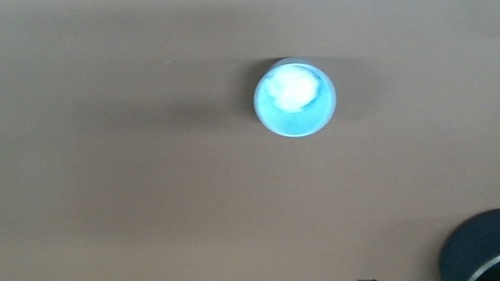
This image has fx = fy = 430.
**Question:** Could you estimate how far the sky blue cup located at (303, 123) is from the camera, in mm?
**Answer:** Around 474 millimetres.

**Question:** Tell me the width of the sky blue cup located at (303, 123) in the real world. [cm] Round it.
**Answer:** 9 centimetres

